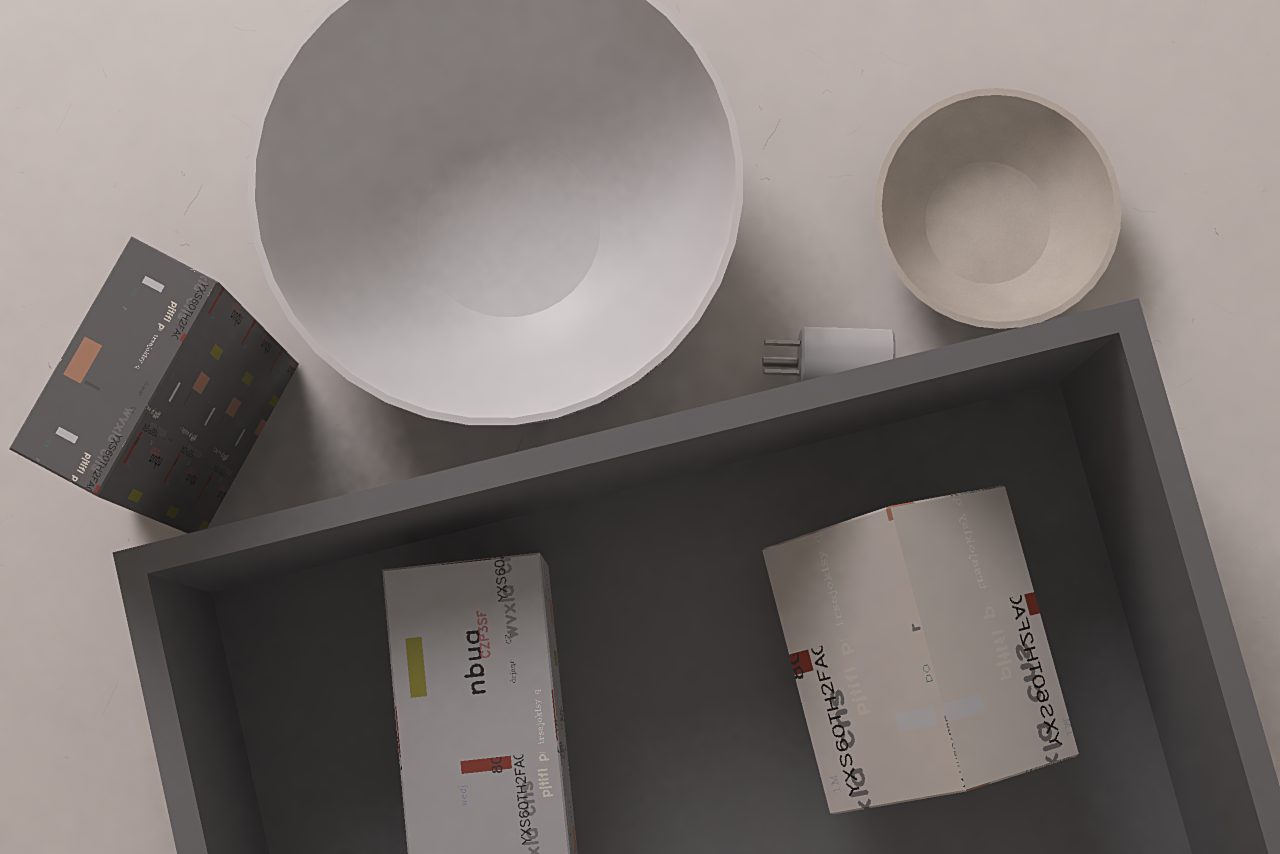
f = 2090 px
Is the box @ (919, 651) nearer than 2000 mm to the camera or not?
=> yes
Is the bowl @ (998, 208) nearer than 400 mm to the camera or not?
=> no
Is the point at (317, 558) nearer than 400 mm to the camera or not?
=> no
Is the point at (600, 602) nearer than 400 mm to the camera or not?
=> no
